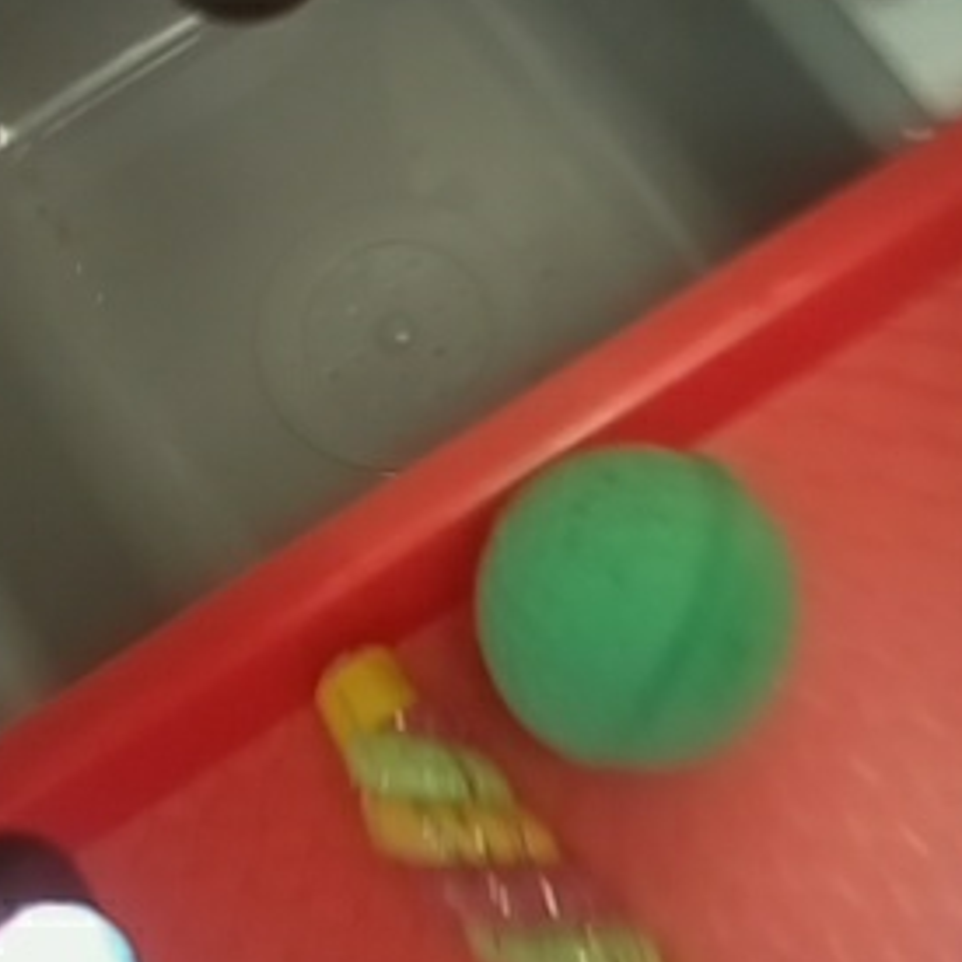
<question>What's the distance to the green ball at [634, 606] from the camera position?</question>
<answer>~13.5 cm</answer>
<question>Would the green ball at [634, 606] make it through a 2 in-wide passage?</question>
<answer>Yes</answer>
